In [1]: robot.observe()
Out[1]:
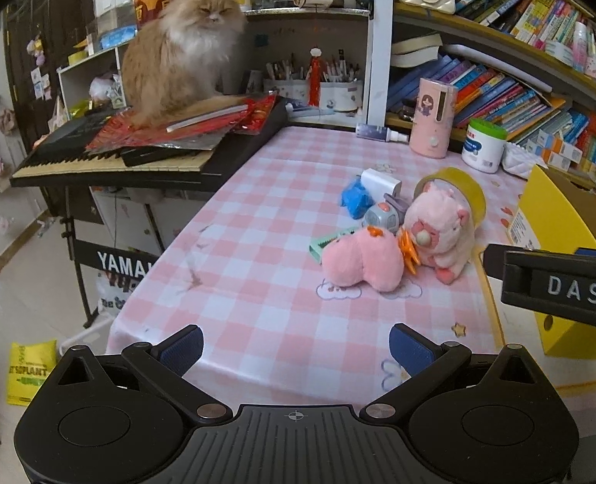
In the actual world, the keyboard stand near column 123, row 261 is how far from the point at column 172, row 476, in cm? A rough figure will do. 103
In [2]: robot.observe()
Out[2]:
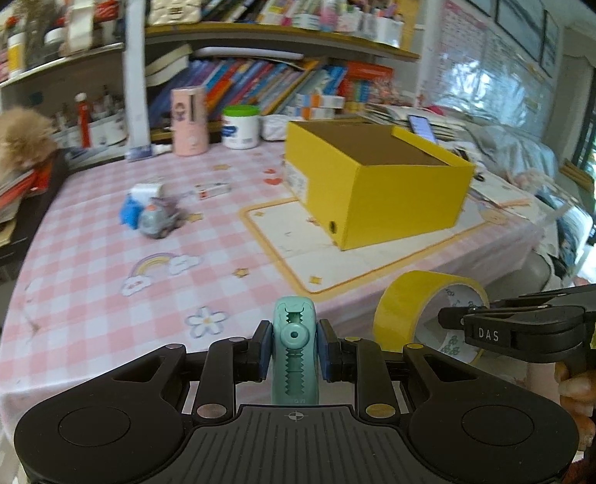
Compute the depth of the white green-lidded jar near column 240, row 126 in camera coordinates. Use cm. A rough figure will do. 63
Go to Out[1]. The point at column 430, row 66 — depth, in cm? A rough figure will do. 56
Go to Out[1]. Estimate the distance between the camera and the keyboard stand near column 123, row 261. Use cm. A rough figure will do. 88
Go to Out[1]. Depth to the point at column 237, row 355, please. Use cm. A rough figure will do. 22
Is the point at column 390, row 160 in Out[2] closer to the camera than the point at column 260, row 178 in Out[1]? No.
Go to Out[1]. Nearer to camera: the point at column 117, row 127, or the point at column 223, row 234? point at column 223, row 234
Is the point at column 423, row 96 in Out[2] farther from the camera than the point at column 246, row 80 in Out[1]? Yes.
